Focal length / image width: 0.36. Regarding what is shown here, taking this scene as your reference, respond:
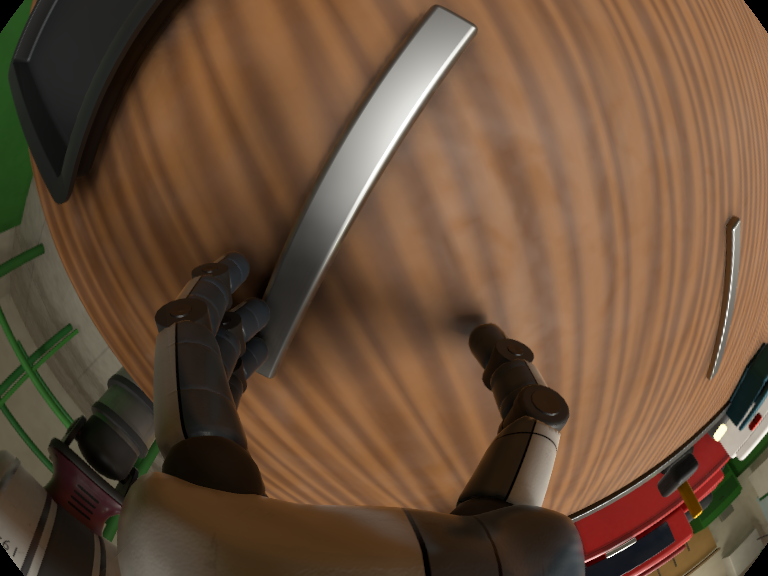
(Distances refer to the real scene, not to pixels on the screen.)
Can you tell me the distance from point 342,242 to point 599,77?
168 mm

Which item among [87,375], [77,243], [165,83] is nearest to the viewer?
[165,83]

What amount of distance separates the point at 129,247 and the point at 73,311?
2.626 metres

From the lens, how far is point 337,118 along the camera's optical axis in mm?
107

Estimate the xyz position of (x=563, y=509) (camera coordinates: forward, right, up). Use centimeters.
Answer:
(32.2, 33.5, -41.4)

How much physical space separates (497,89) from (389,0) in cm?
6.8

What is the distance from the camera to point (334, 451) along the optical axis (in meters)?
0.205

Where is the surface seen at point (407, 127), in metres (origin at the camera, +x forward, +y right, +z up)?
(0.099, 0.009, 0.065)

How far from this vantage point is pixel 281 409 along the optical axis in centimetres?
18.4

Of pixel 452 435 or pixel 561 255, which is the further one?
pixel 452 435

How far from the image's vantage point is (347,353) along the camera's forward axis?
15.9 cm

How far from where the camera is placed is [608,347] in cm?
15.7

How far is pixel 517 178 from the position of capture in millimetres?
115

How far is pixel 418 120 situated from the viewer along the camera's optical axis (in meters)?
0.106

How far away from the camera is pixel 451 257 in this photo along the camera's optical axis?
13.3 cm

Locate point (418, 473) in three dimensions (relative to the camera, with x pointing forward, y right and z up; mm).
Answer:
(220, 32, -174)

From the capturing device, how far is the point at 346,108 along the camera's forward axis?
10.5 centimetres

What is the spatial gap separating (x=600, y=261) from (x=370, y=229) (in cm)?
13.6

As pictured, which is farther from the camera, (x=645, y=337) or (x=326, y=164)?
(x=645, y=337)

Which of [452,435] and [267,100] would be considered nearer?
[267,100]

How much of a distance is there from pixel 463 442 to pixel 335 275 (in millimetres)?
171

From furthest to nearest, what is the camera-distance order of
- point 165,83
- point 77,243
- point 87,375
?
point 87,375 > point 77,243 > point 165,83

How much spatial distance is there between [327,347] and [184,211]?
11.5cm
